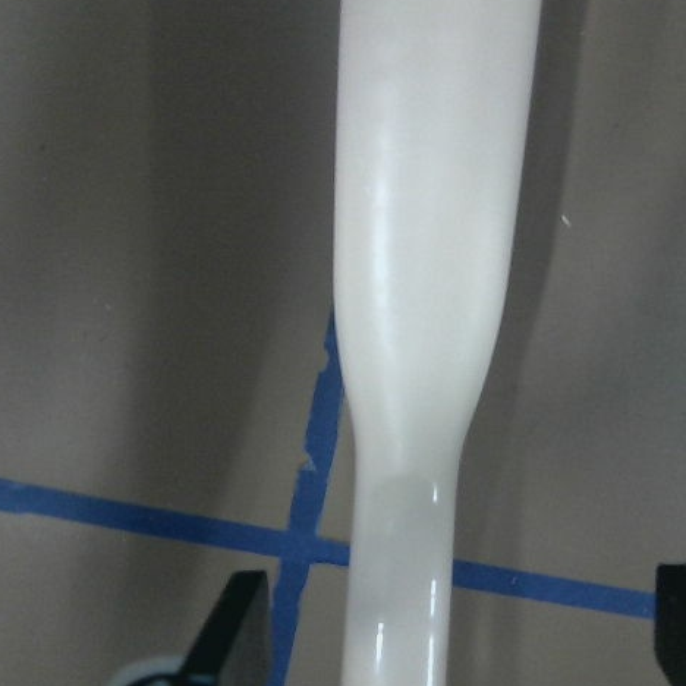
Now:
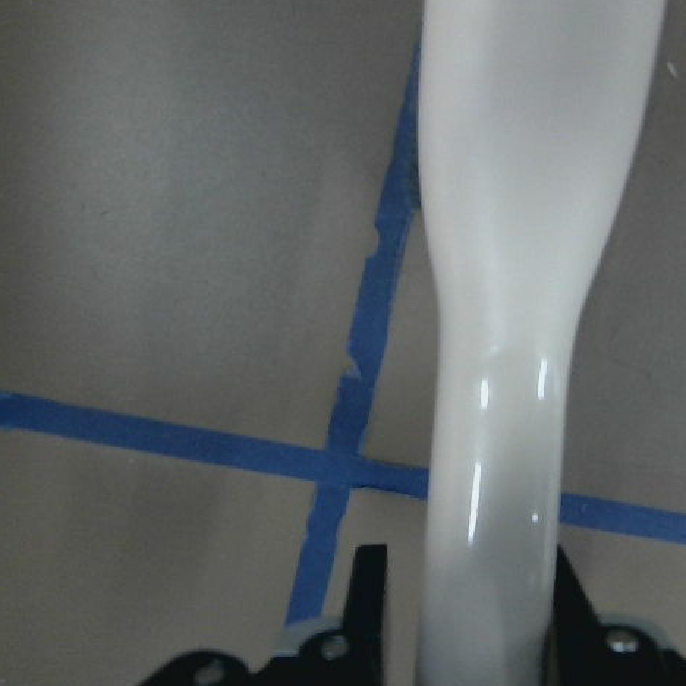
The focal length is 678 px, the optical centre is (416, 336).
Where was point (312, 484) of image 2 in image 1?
[277, 559]
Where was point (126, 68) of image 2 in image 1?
[120, 227]
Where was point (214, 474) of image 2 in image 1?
[194, 551]
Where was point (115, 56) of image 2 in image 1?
[111, 218]
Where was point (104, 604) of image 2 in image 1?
[101, 661]
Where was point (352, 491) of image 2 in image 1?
[311, 566]
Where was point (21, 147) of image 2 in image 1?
[36, 289]
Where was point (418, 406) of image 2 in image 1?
hidden
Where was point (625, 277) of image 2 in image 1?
[538, 386]
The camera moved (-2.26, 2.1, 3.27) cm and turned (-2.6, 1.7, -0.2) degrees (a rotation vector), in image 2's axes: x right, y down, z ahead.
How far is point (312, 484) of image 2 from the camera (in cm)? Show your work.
Match in image 1: (277, 559)
Lens distortion: small
With the camera's turn undone = (277, 559) rotated by (2.6, -1.7, 0.2) degrees = (257, 526)
Shift in x = 257 − 312 = -55 px
Pixels from centre = 257 − 416 = -159 px
Depth = (focal length × move right − pixels from centre × move ahead) / shift = (678 × (-2.26) − (-159) × 3.27) / (-55) = (-1532.28 − (-519.93)) / (-55) = -1012.35 / (-55) = 18.4 cm
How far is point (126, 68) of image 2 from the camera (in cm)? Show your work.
Match in image 1: (120, 227)
Lens distortion: small
With the camera's turn undone = (120, 227) rotated by (2.6, -1.7, 0.2) degrees = (94, 192)
Shift in y = 192 − 68 = 124 px
Pixels from centre = 192 − 336 = -144 px
Depth = (focal length × move down − pixels from centre × move ahead) / shift = (678 × 2.1 − (-144) × 3.27) / 124 = (1423.8 − (-470.88)) / 124 = 1894.68 / 124 = 15.3 cm
